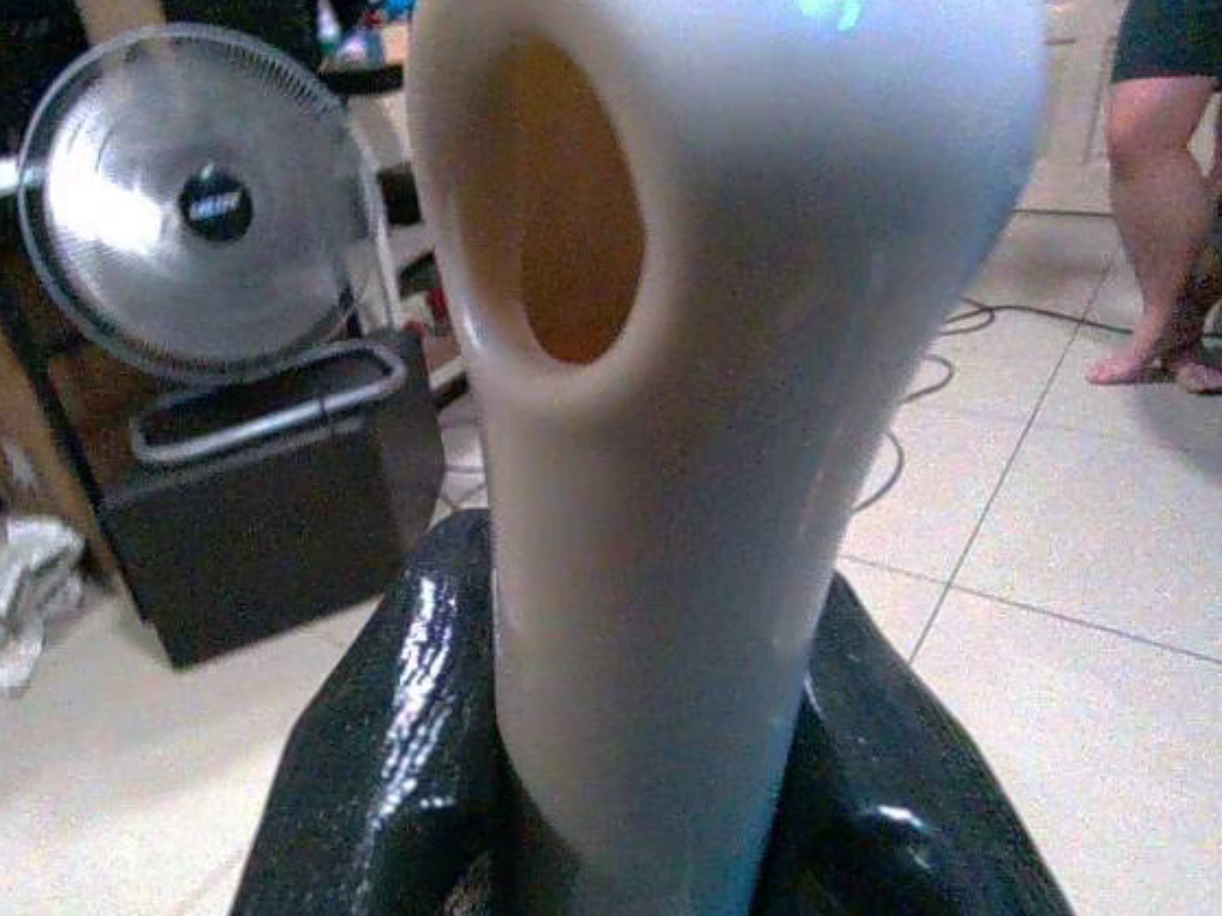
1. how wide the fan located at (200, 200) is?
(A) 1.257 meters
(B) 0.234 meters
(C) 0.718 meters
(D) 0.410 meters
D
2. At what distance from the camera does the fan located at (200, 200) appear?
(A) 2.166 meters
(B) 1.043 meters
B
